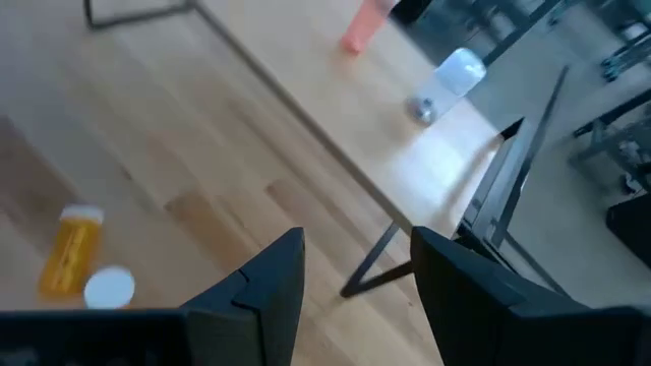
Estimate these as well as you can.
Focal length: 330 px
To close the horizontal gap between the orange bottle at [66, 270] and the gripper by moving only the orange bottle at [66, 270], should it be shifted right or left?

right

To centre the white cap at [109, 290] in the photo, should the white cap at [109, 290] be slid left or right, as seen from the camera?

right

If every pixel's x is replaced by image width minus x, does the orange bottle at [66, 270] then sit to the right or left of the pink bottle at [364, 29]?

right

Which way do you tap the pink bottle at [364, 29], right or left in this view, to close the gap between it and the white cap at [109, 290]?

left

